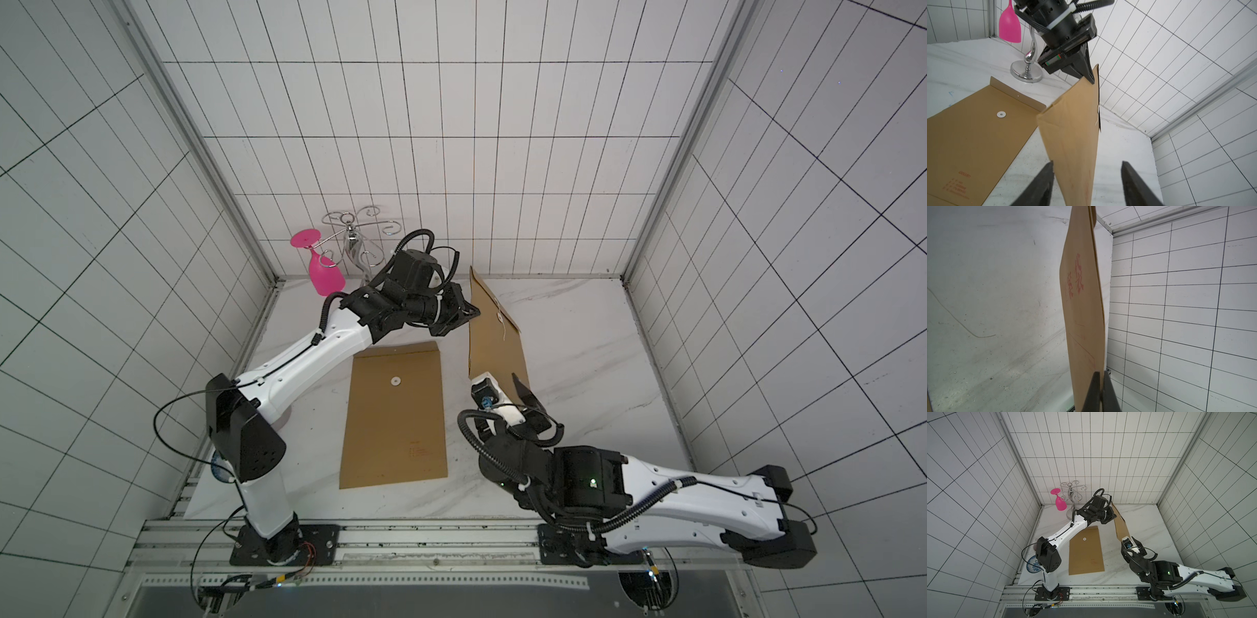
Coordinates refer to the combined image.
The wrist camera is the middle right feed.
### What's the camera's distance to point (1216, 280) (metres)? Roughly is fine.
Roughly 0.40 metres from the viewpoint.

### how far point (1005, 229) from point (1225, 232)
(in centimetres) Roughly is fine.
About 65 centimetres apart.

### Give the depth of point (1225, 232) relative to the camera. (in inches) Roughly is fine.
About 15 inches.

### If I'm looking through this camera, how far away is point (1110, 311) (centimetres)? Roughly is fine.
It's 66 centimetres away.

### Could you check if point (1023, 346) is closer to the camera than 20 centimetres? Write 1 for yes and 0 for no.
0

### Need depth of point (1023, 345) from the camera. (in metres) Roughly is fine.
Roughly 0.31 metres.

